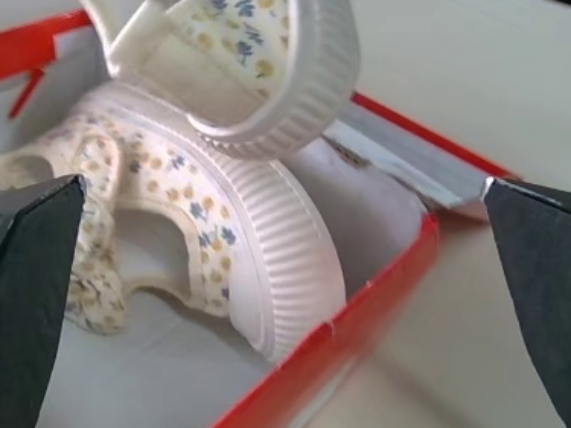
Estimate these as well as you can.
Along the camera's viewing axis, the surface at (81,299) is 23.7cm out.
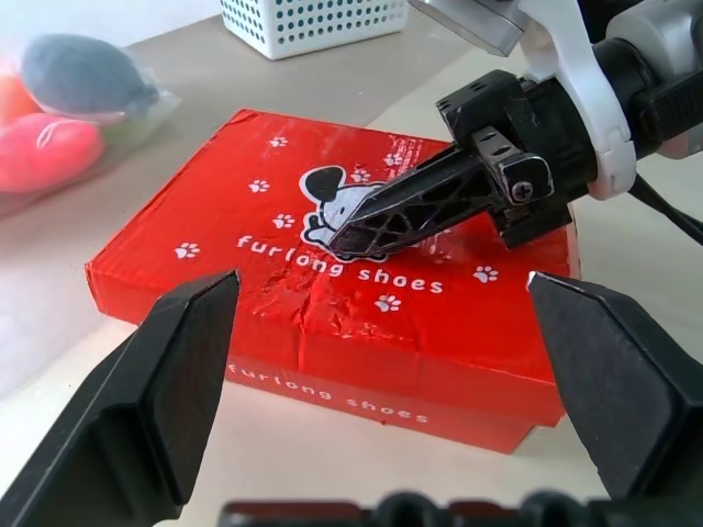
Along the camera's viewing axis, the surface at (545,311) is 9.8cm out.
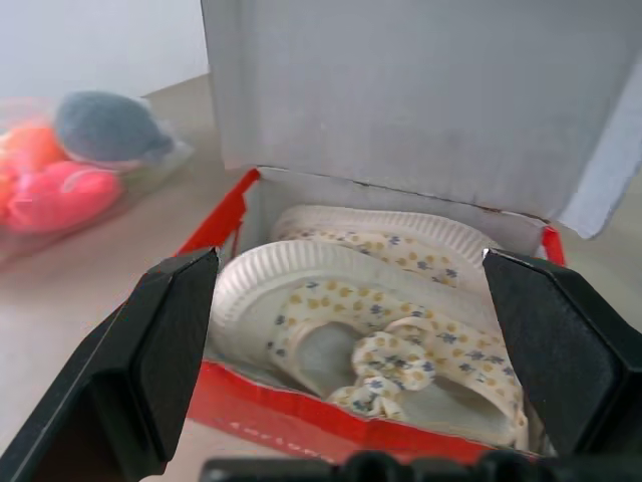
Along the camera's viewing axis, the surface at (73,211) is 33.2cm out.
